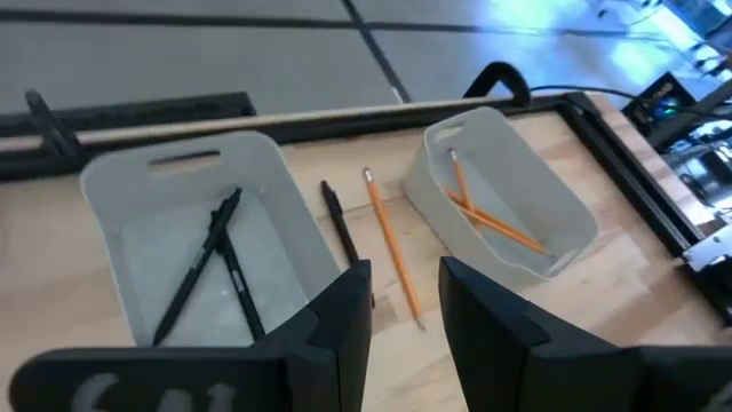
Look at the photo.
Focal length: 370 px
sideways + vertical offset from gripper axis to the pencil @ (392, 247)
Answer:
0.5 in to the right, 4.5 in down.
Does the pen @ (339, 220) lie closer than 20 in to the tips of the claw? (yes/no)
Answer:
Yes.
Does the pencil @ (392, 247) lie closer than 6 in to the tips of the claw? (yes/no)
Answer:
No.
